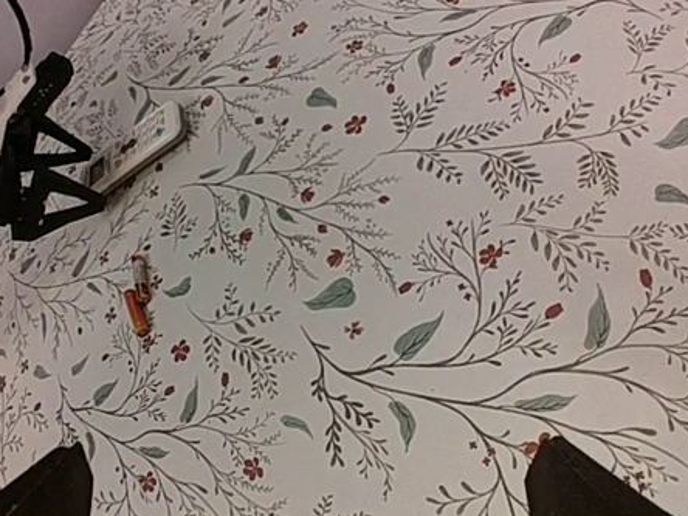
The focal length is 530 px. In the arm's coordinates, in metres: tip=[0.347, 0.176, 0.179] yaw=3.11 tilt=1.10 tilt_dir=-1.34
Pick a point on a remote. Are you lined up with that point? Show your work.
Remote: pixel (137, 149)
Spot straight below the gripper: (470, 496)
Offset right in the picture ≈ -0.243 m
Offset up in the picture ≈ 0.299 m
Picture right, in the arm's axes = (cos(yaw), sin(yaw)) = (cos(3.11), sin(3.11)) = (-1.000, 0.032)
Picture up, in the arm's axes = (-sin(yaw), cos(yaw)) = (-0.032, -1.000)
Move = offset right * picture right + offset up * picture up = -0.243 * (-1.000, 0.032) + 0.299 * (-0.032, -1.000) = (0.233, -0.307) m
Goal = tip + move = (0.347, 0.176) + (0.233, -0.307) = (0.580, -0.131) m
Length of the move = sqrt(0.233^2 + (-0.307)^2) = 0.385 m
Lined up (within 0.02 m)? 0.385 >= 0.02, so no
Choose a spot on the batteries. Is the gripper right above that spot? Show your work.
Batteries: pixel (137, 296)
Spot straight below the gripper: (470, 496)
Offset right in the picture ≈ -0.230 m
Offset up in the picture ≈ 0.159 m
Picture right, in the arm's axes = (cos(yaw), sin(yaw)) = (cos(3.11), sin(3.11)) = (-1.000, 0.032)
Picture up, in the arm's axes = (-sin(yaw), cos(yaw)) = (-0.032, -1.000)
Move = offset right * picture right + offset up * picture up = -0.230 * (-1.000, 0.032) + 0.159 * (-0.032, -1.000) = (0.225, -0.166) m
Goal = tip + move = (0.347, 0.176) + (0.225, -0.166) = (0.572, 0.010) m
Length of the move = sqrt(0.225^2 + (-0.166)^2) = 0.280 m
Lined up (within 0.02 m)? 0.280 >= 0.02, so no
